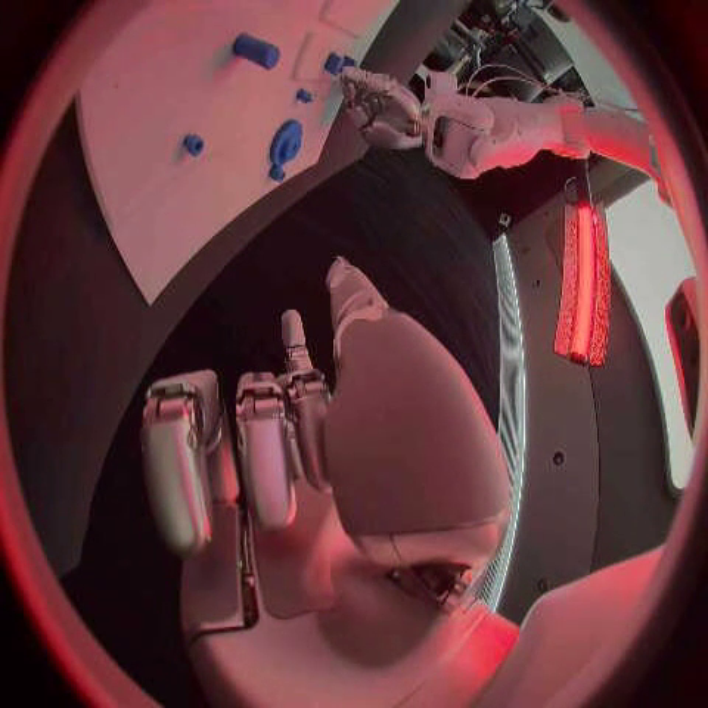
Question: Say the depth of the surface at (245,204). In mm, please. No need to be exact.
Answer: 249 millimetres.

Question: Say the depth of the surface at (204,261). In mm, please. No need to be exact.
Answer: 250 millimetres.

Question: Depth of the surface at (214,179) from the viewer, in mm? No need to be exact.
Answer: 161 millimetres.

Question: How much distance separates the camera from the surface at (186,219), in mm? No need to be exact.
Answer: 158 millimetres.

